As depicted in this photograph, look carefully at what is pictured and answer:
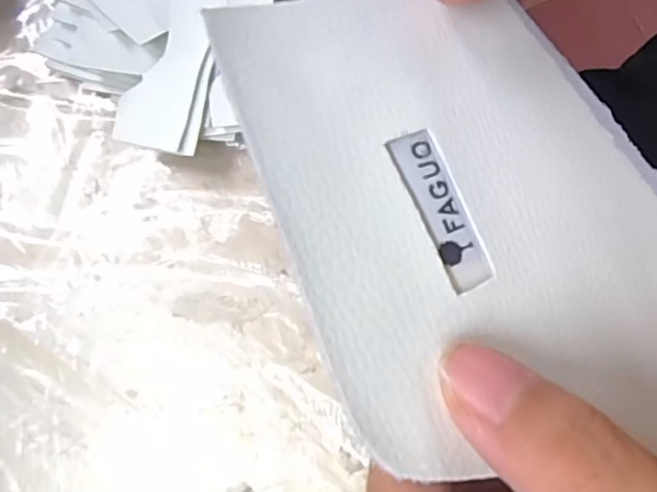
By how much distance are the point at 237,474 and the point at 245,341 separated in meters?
0.065

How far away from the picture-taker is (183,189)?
1.204ft

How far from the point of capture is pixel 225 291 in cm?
35.5

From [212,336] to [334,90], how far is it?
0.834ft

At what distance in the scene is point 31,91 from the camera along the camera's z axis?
15.27 inches

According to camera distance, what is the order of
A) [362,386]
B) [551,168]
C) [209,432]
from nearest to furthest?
[362,386], [551,168], [209,432]

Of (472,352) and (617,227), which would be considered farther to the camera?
(617,227)

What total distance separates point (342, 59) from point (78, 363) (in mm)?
288

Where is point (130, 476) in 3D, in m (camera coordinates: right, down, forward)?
(-0.097, 0.114, 0.343)

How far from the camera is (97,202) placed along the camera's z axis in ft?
1.222

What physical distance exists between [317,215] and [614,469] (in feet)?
0.215

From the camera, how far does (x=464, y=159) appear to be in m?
0.127

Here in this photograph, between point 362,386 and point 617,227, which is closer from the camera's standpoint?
point 362,386

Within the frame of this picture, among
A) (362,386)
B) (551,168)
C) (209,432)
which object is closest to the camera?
(362,386)

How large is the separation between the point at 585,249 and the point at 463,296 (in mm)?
36

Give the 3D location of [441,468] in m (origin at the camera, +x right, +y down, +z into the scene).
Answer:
(0.021, 0.039, 0.110)

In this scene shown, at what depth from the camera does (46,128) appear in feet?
1.255

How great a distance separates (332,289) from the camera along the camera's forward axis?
0.110m

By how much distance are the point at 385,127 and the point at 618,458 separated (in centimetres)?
7.4

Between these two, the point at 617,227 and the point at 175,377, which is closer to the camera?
the point at 617,227

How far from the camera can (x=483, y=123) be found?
0.430ft

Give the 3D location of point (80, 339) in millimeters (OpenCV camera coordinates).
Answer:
(-129, 47, 358)

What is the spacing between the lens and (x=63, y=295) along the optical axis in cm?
36.3
